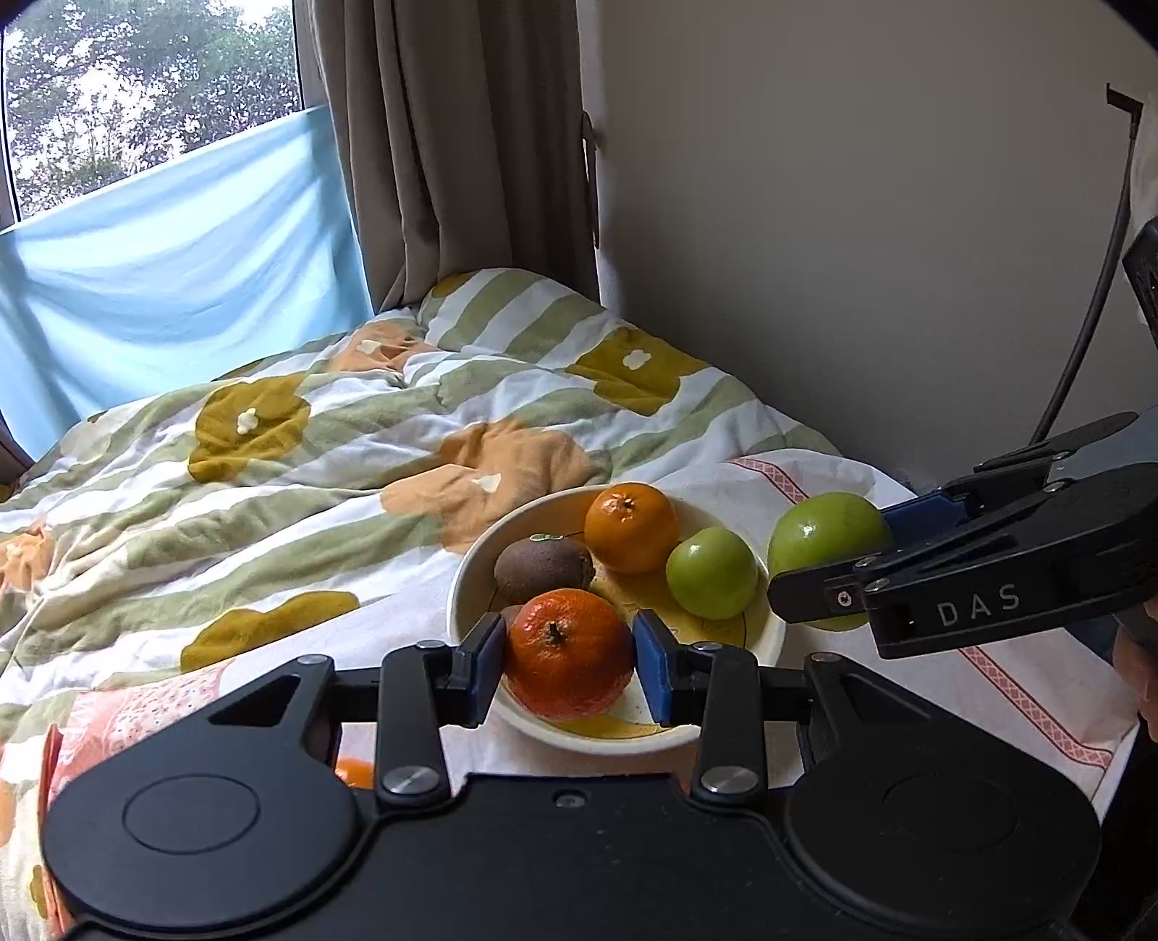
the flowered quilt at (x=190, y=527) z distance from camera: 63.6 cm
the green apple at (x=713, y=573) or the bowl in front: the green apple
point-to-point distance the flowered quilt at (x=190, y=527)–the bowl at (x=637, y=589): 65.9 cm
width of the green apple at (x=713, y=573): 5.2 cm
